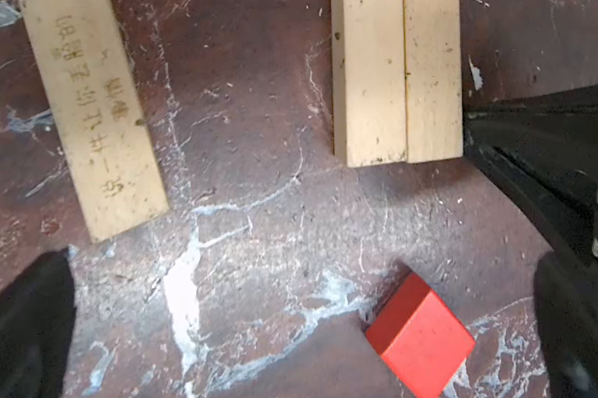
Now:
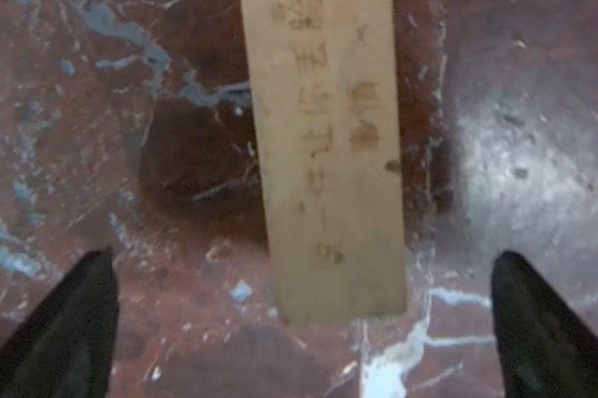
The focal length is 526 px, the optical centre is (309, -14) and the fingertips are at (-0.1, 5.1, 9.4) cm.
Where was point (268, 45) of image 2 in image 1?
[53, 72]
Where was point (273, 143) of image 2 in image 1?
[67, 127]
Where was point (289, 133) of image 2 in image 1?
[75, 119]
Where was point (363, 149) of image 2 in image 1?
[120, 117]
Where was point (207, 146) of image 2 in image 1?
[30, 157]
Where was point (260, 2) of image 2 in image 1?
[45, 50]
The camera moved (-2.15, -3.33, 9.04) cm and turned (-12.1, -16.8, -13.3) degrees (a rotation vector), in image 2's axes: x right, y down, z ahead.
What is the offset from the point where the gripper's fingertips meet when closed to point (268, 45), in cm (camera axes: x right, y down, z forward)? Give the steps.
Same point in image 1: (53, 72)
Lens distortion: small
Without the rotation = (53, 72) rotated by (12.1, 16.8, 13.3) degrees = (225, -81)
Parallax in y = -81 - 45 = -126 px
Pixels from centre = -81 - (-14) = -67 px
Depth = (focal length * move down - pixels from centre * move ahead) / parallax = (526 * (-3.33) - (-67) * 9.04) / (-126) = (-1751.58 - (-605.68)) / (-126) = -1145.9 / (-126) = 9.1 cm
Right of the camera = (x - centre x) * depth / focal length = (268 - 309) * 9.1 / 526 = -0.7 cm
Down from the camera = (y - centre y) * depth / focal length = (45 - (-14)) * 9.1 / 526 = 1.0 cm
From the fingertips = (right, down, depth) - fingertips = (-0.7, 1.0, 9.1) - (-0.1, 5.1, 9.4) = (-0.6, -4.1, -0.3) cm
Between the fingers? no
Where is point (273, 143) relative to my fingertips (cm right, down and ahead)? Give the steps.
Same point in image 1: (67, 127)
Lens distortion: small
Without the rotation = (67, 127) rotated by (12.1, 16.8, 13.3) degrees = (228, -30)
Parallax in y = -30 - 143 = -173 px
Pixels from centre = -30 - (-14) = -16 px
Depth = (focal length * move down - pixels from centre * move ahead) / parallax = (526 * (-3.33) - (-16) * 9.04) / (-173) = (-1751.58 - (-144.64)) / (-173) = -1606.94 / (-173) = 9.3 cm
Right of the camera ~ -0.6 cm
Down from the camera ~ 2.6 cm
From the fingertips = (right, down, depth) - fingertips = (-0.6, 2.6, 9.3) - (-0.1, 5.1, 9.4) = (-0.5, -2.5, -0.1) cm
Between the fingers? no
